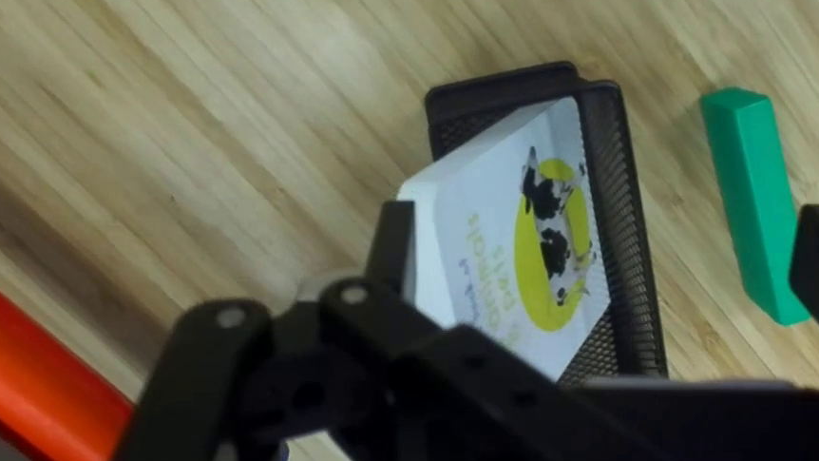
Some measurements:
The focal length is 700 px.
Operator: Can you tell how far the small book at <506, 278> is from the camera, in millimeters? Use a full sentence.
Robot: The small book at <506, 278> lies at roughly 210 mm from the camera.
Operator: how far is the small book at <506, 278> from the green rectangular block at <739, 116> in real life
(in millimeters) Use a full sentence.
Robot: Going straight from the green rectangular block at <739, 116> to the small book at <506, 278> covers 105 mm.
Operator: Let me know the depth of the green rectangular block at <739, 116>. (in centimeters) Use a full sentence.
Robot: From the viewpoint of this photo, the green rectangular block at <739, 116> is 24.8 cm away.
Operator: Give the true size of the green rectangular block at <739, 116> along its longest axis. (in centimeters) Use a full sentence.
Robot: From one end to the other, the green rectangular block at <739, 116> is roughly 9.3 cm.
